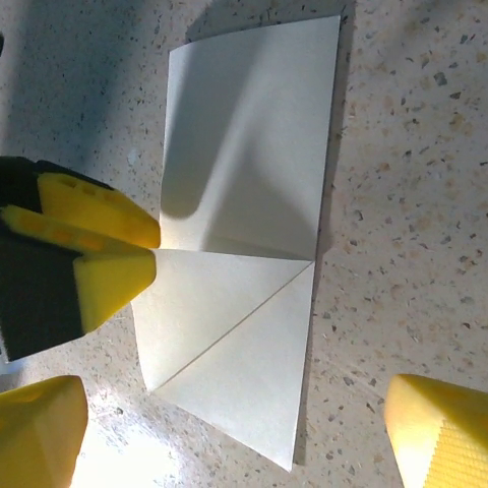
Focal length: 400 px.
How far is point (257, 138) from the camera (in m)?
0.18
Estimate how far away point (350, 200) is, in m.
0.15
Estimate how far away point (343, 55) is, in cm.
15.1
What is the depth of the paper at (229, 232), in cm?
19.5
